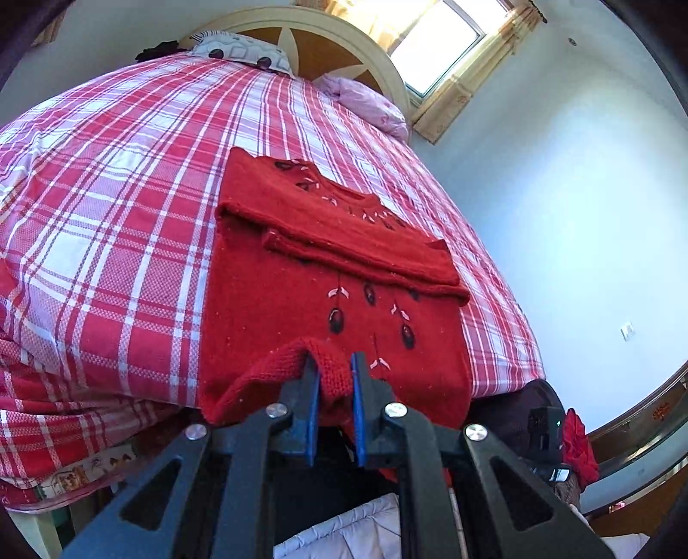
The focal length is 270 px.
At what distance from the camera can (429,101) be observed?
1545 mm

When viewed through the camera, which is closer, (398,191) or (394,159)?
(398,191)

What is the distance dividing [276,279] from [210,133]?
1.085ft

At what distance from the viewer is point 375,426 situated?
73 millimetres

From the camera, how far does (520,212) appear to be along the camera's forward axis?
1.567 metres

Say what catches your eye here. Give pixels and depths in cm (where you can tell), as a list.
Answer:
- red-and-white plaid bedspread [108, 241]
- red knit sweater [331, 267]: 30.0 cm
- headboard [327, 56]

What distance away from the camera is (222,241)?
23.0cm

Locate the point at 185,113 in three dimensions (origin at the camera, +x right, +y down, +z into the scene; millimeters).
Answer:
(-288, -344, 354)

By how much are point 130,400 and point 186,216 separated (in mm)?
185

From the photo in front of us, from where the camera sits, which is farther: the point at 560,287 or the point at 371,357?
the point at 560,287

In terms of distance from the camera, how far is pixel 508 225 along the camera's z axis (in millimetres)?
1662

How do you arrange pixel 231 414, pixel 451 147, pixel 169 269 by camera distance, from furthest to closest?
pixel 451 147
pixel 169 269
pixel 231 414

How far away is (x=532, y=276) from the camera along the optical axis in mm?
1445

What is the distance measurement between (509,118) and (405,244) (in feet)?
7.924

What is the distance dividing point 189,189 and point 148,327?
0.179m

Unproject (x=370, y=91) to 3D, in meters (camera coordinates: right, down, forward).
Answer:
(0.215, -1.266, 1.281)

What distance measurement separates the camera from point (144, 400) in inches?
6.38

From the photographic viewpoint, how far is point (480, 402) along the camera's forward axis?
1.555ft
